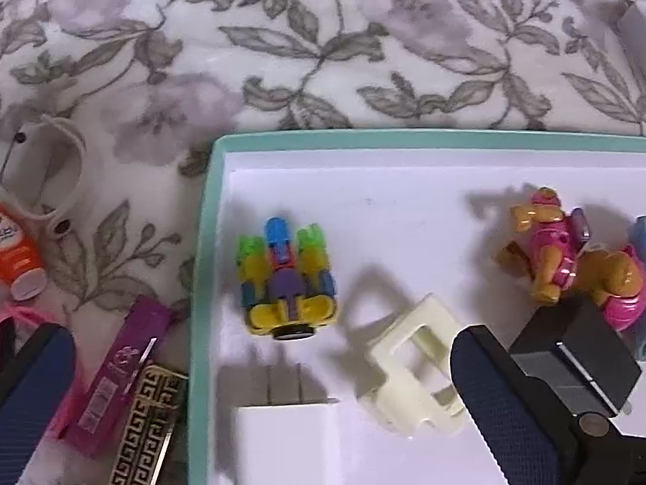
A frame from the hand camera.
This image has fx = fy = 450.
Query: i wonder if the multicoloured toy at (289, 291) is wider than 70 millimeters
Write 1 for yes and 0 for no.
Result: 0
